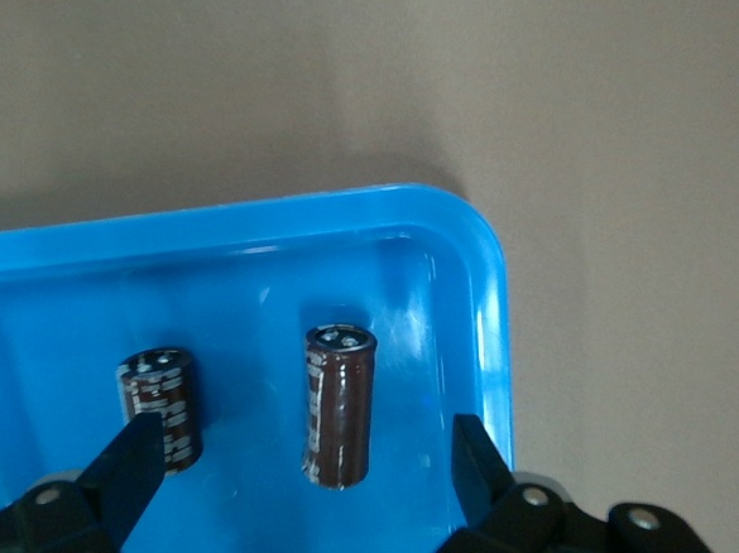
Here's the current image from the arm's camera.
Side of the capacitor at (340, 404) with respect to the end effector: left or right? right
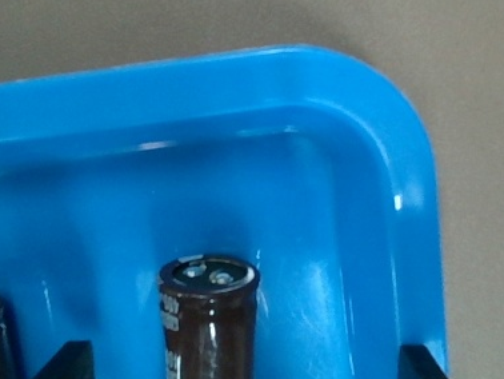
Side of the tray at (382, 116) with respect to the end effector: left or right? right
